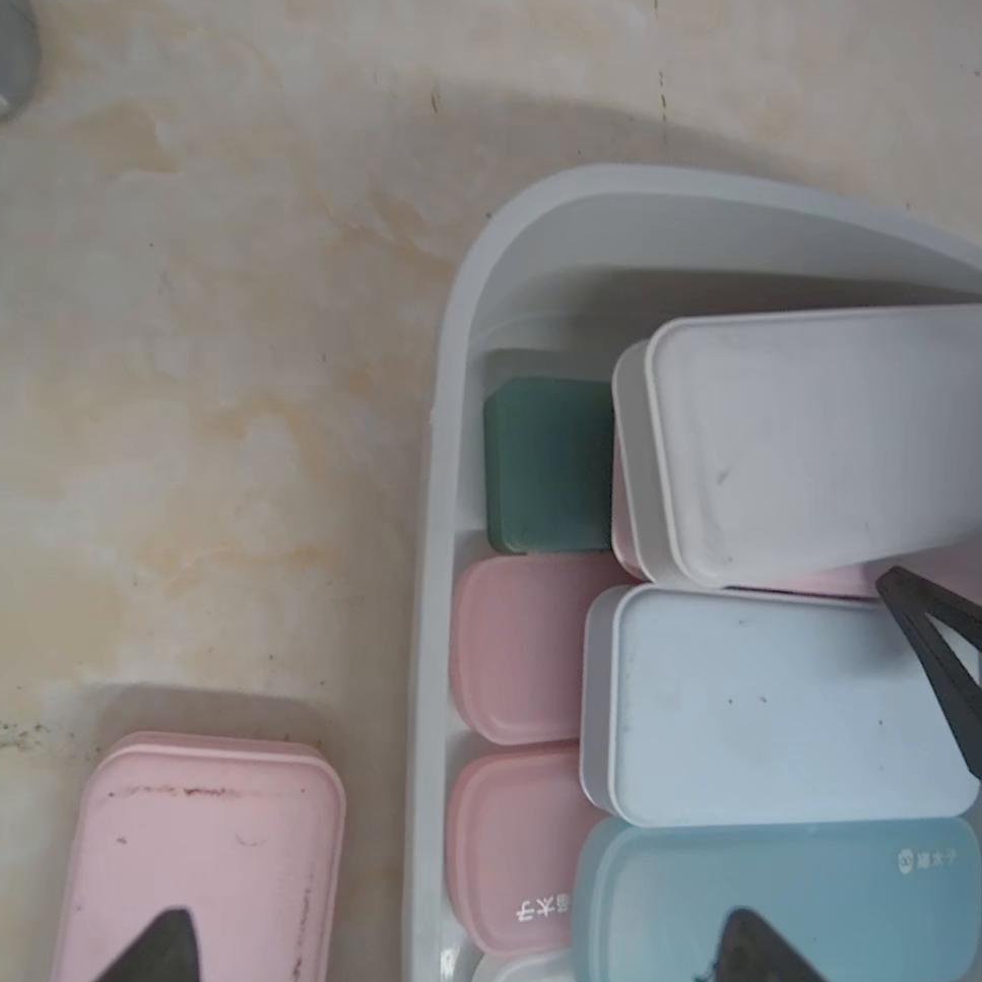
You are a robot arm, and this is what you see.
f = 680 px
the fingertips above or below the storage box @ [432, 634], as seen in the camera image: below
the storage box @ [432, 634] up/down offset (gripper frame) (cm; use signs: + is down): 3
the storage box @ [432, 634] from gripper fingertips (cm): 11
